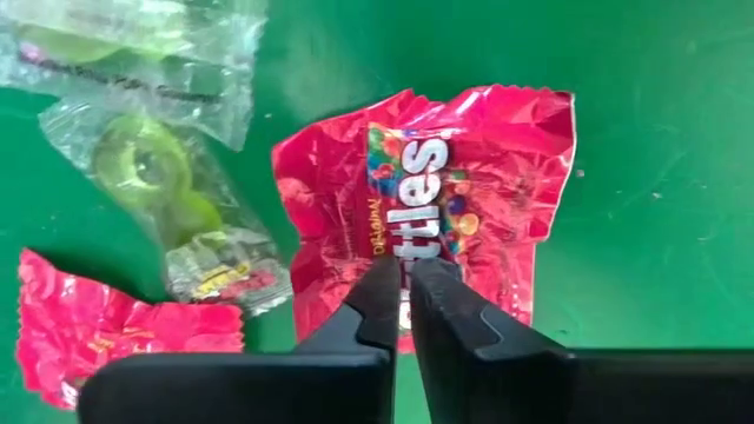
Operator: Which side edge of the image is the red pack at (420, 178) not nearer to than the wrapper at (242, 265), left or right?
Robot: Left
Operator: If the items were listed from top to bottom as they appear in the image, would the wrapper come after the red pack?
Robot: Yes
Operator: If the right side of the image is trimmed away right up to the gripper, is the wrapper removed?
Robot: No
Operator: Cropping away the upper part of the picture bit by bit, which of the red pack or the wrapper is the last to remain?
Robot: The wrapper
